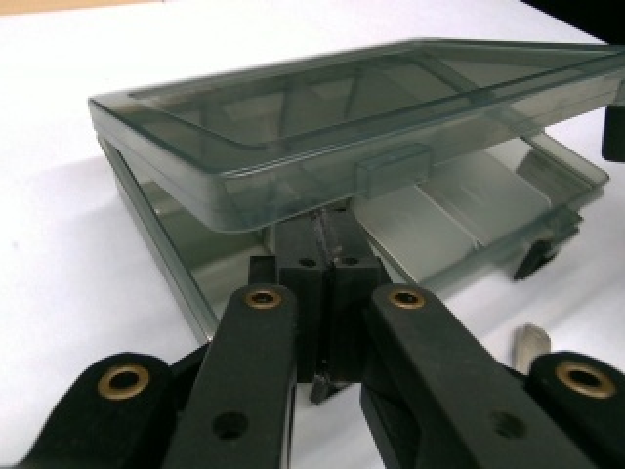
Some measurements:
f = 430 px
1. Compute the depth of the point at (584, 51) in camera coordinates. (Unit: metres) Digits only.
0.196
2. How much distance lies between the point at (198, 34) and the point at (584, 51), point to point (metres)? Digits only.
0.256
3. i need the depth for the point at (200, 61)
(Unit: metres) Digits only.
0.296
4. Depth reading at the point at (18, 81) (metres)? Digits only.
0.247
